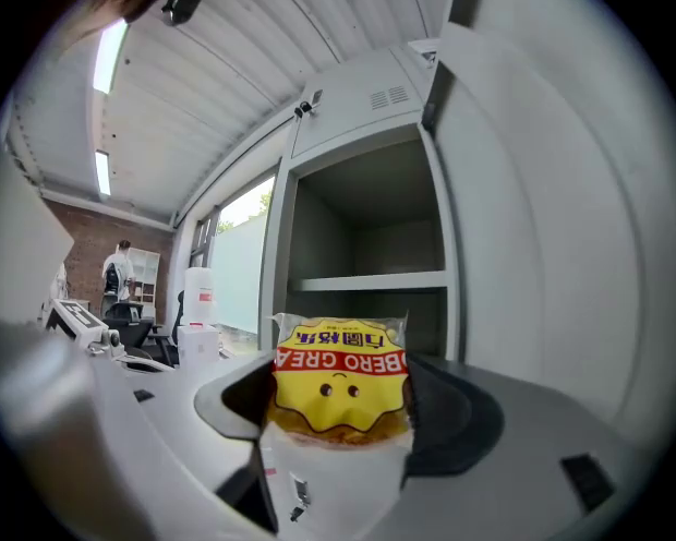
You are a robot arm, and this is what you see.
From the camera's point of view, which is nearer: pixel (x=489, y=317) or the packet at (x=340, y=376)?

The packet at (x=340, y=376) is closer to the camera.

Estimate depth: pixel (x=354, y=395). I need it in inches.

The depth is 2.5 in.

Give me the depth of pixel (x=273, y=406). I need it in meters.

About 0.061 m.

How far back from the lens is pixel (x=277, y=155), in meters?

The depth is 1.491 m.

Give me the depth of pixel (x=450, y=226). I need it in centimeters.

Roughly 14.1 cm from the viewpoint.

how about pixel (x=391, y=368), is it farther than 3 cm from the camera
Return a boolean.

True

